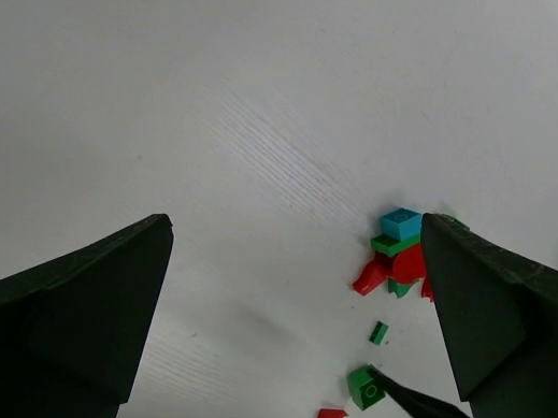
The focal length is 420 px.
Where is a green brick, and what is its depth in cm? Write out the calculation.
Position in the image: (365, 391)
Edge pixels: (356, 370), (373, 404)
Span in pixels = sqrt((373 - 356)^2 + (404 - 370)^2) = 38 px
Physical span ≈ 3.9 cm
Depth = focal length * physical span / span in pixels = 420 * 3.9 / 38 = 43.1 cm
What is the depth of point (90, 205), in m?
0.313
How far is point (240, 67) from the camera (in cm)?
35.1
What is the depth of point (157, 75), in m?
0.322
